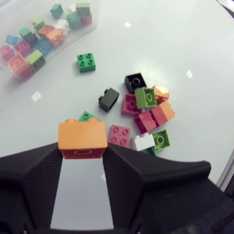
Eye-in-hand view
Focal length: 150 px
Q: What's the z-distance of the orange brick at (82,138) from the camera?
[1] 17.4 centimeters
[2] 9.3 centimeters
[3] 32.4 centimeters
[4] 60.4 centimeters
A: [2]
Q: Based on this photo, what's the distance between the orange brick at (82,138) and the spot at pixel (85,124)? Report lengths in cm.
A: 0.9 centimeters
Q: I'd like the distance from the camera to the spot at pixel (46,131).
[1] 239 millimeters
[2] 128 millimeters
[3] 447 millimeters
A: [1]
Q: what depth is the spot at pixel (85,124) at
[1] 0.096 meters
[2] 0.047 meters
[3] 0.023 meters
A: [1]
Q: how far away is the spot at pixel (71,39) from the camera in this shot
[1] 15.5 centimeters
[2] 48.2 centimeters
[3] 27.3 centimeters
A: [3]
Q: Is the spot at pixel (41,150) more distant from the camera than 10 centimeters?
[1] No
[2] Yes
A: [1]
